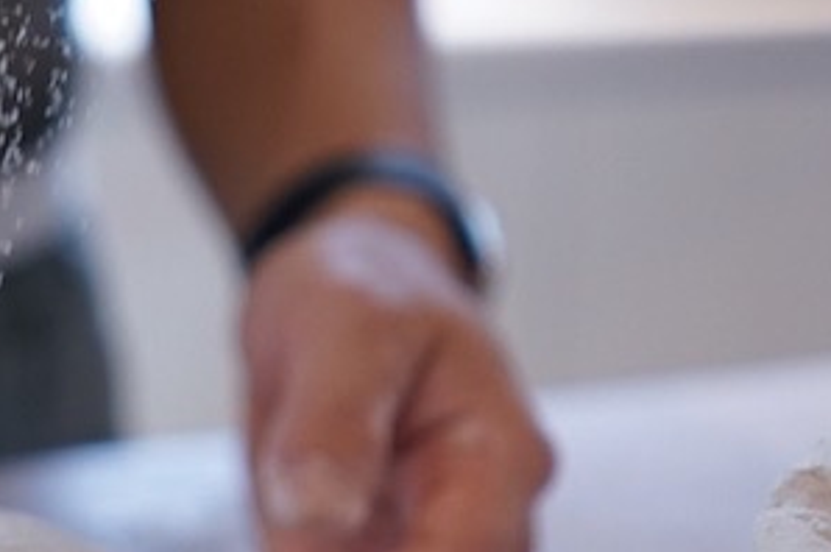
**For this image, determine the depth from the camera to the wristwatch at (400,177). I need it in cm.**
roughly 102.9 centimetres

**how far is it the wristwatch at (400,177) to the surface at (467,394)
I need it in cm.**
roughly 13.5 centimetres

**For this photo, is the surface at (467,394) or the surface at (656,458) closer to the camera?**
the surface at (467,394)

